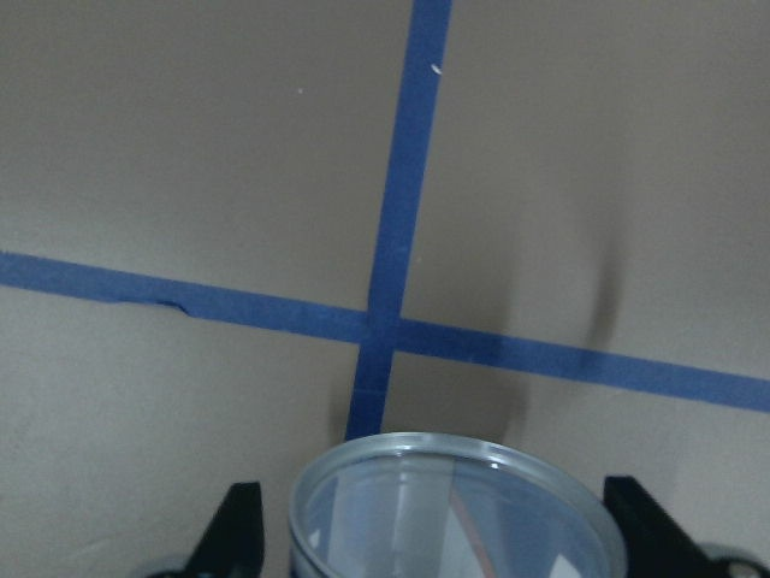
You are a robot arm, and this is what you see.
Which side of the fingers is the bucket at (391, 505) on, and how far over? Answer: left 1cm
